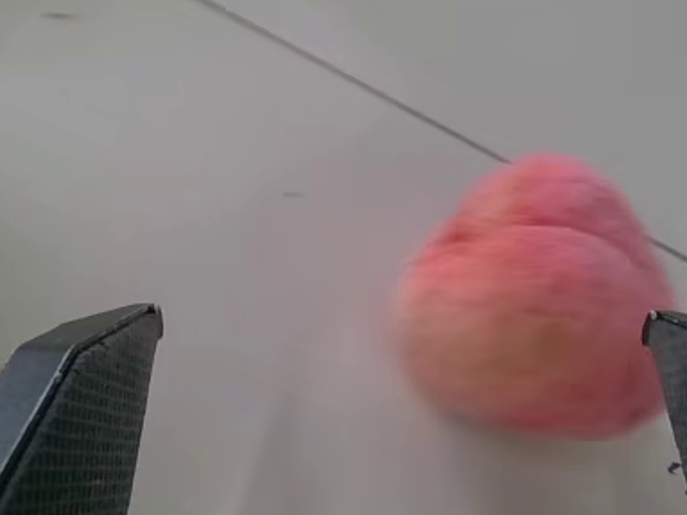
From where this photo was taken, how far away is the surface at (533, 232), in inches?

6.3

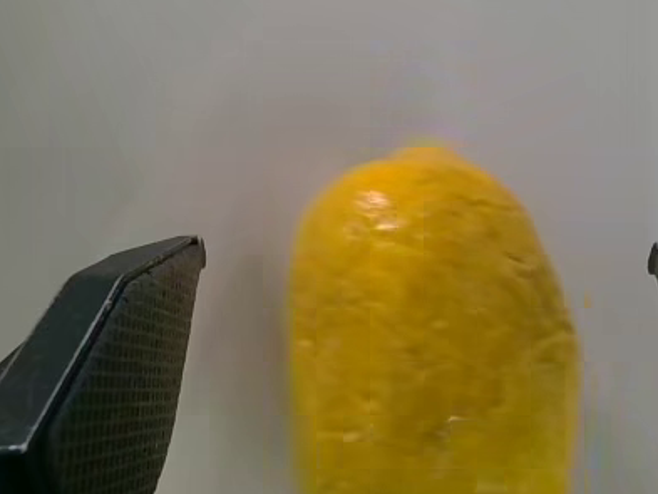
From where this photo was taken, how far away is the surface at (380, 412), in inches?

3.5

